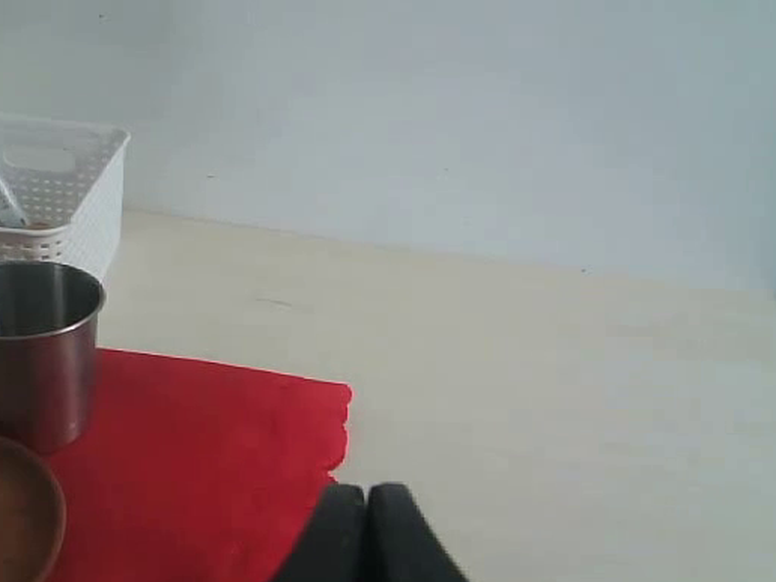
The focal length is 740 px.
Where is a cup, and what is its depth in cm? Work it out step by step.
Location: (18, 316)
Opposite edges: (2, 434), (25, 262)
Size in the image = sqrt((25 - 2)^2 + (434 - 262)^2) = 174 px
Physical size: about 9.2 cm
Depth = focal length * physical size / size in the image = 740 * 9.2 / 174 = 39.1 cm
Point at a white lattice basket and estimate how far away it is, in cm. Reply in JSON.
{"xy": [60, 166], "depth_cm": 61.3}
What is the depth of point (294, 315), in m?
0.568
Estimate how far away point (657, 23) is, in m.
0.582
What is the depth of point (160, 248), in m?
0.633
